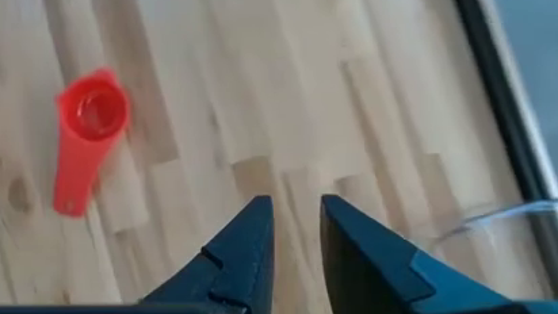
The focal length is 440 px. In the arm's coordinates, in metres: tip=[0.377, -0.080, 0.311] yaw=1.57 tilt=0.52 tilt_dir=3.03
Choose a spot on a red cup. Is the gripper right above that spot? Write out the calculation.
Red cup: pixel (94, 108)
Where the gripper would land: (251, 208)
Offset right in the picture ≈ -0.149 m
Offset up in the picture ≈ 0.092 m
Picture right, in the arm's axes = (cos(yaw), sin(yaw)) = (cos(1.57), sin(1.57)) = (0.001, 1.000)
Picture up, in the arm's axes = (-sin(yaw), cos(yaw)) = (-1.000, 0.001)
Move = offset right × picture right + offset up × picture up = -0.149 × (0.001, 1.000) + 0.092 × (-1.000, 0.001) = (-0.092, -0.149) m
Target = tip + move = (0.377, -0.080) + (-0.092, -0.149) = (0.285, -0.229) m
Length of the move = √((-0.092)² + (-0.149)²) = 0.175 m
Lined up (within 0.02 m)? 0.175 ≥ 0.02, so no
